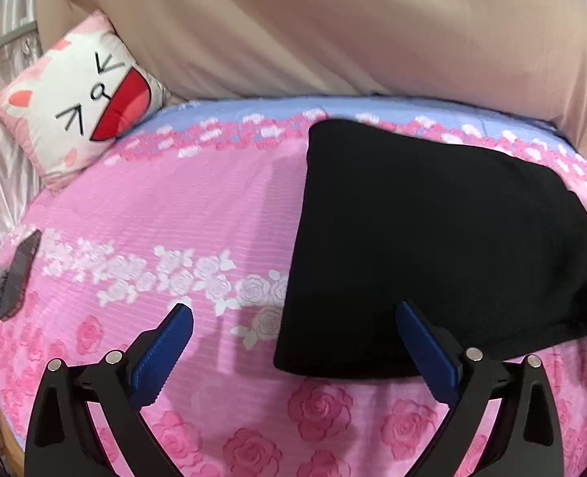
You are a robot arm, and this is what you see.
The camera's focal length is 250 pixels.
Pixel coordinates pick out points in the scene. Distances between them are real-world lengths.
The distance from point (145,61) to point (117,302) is 54.0 centimeters.
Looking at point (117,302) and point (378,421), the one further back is point (117,302).
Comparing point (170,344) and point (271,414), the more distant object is point (271,414).
